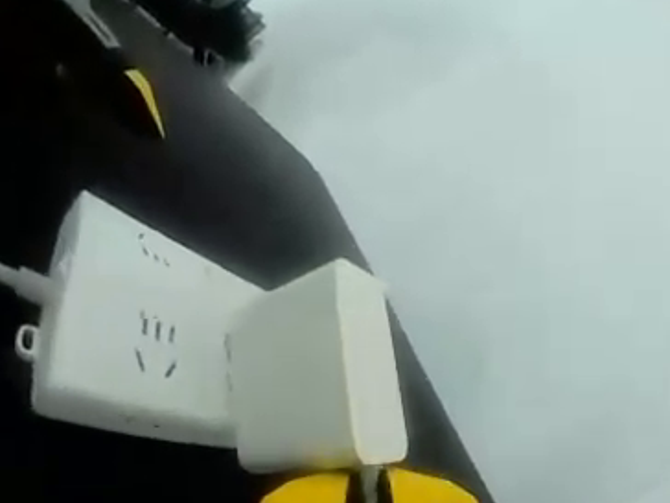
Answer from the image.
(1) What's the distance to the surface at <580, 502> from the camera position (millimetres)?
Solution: 376 mm
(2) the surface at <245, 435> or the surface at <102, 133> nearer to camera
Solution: the surface at <245, 435>
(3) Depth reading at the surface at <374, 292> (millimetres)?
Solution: 136 mm
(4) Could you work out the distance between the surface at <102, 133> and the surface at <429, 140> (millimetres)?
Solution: 612 mm
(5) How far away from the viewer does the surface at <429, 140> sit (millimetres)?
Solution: 720 mm
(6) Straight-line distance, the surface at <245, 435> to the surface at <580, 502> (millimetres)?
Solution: 522 mm
